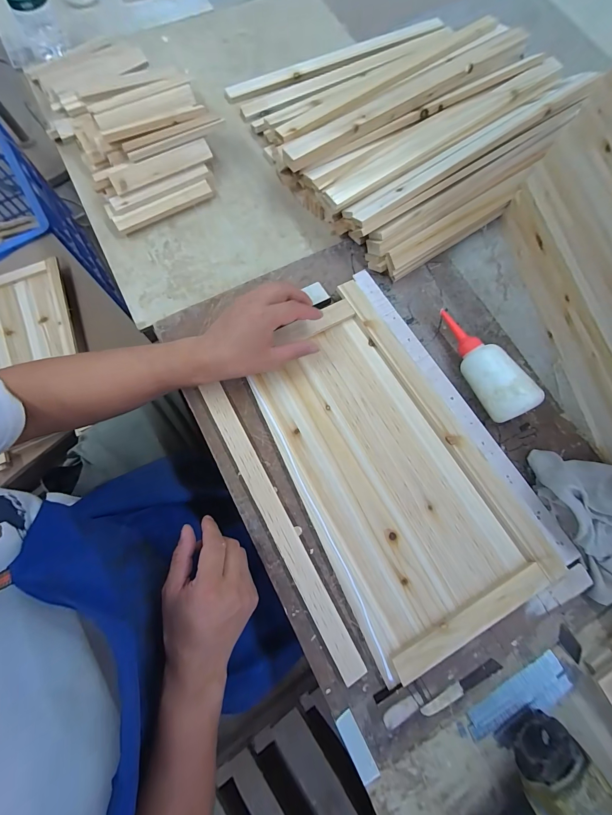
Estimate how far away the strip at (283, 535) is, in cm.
37.7
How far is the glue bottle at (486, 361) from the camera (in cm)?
41.7
